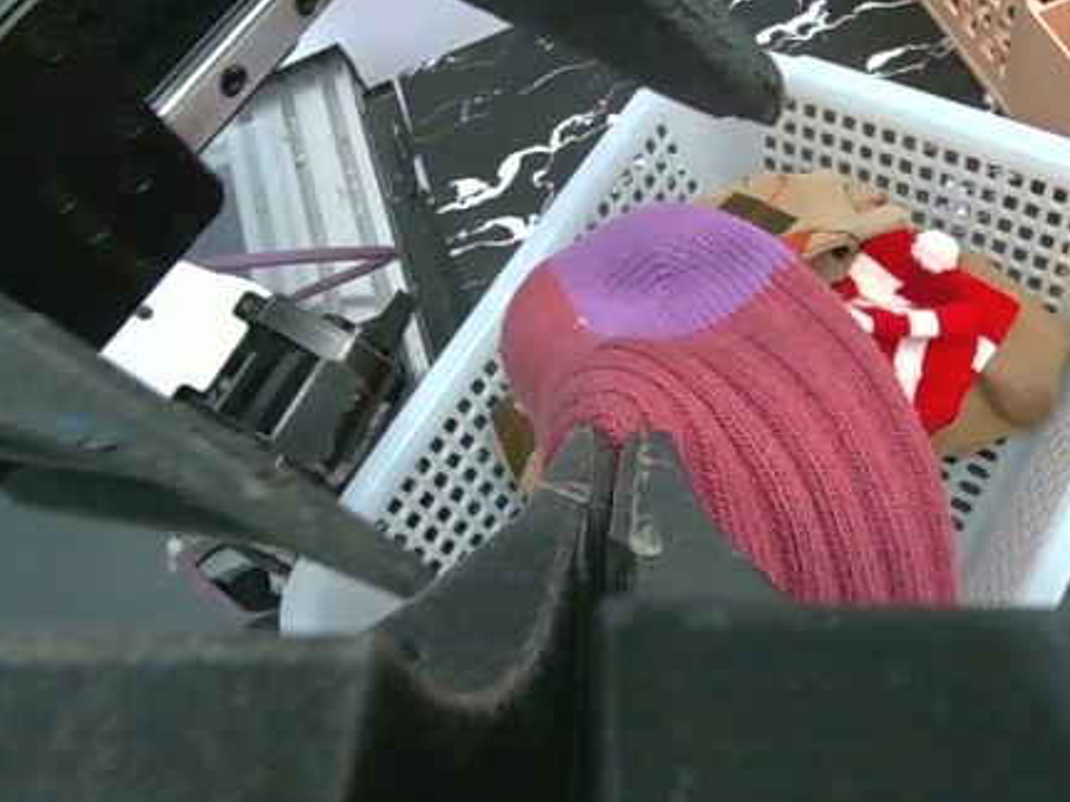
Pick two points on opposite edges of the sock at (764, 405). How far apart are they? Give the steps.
Physical size ≈ 8.9 cm
Edge pixels: (542, 266), (946, 519)
Size in pixels = √((946 - 542)² + (519 - 266)²) = 477 px
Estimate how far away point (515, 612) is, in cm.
8.2
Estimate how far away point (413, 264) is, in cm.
63.0
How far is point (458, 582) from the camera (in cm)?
9.0
